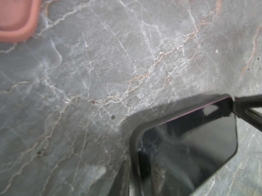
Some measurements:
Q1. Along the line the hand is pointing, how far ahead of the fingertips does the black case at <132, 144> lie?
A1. 0.011 m

